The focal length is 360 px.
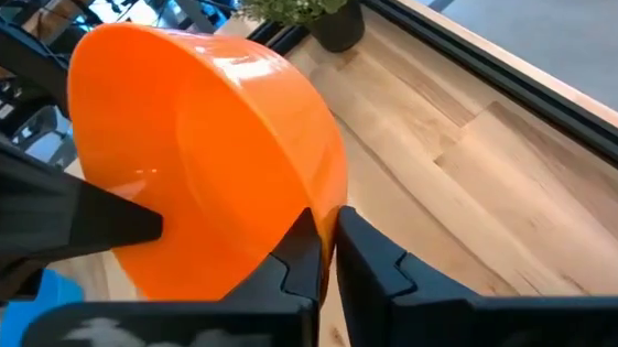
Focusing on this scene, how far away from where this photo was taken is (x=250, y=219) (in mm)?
153

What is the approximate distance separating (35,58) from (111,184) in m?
0.340

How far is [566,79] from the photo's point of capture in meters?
1.148

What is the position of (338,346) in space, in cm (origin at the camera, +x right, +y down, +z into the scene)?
(2.7, 15.9, 33.2)

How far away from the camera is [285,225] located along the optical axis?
0.140 m

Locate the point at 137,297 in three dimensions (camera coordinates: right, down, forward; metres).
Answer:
(-0.226, 0.163, 0.465)

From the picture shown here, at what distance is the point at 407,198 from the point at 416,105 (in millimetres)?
111

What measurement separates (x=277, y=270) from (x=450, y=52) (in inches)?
15.92

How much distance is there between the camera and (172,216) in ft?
0.541

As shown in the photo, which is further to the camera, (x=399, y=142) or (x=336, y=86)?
(x=336, y=86)

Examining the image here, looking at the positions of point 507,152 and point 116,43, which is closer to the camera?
point 116,43

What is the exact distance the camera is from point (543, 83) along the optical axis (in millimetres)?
336

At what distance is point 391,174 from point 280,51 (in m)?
0.274

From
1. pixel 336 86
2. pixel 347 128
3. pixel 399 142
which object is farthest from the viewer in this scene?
pixel 336 86

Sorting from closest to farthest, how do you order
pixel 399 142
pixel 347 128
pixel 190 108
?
pixel 190 108, pixel 399 142, pixel 347 128

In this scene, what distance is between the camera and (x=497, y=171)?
334 millimetres

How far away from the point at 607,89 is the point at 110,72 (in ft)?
4.542

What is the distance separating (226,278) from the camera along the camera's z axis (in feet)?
0.507

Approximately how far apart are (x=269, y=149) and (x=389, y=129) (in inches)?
11.58

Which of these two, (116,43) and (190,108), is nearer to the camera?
(116,43)

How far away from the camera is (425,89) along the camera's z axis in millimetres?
404

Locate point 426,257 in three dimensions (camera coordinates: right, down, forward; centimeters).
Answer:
(10.8, 7.6, 33.1)

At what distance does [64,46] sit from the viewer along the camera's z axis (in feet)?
4.135
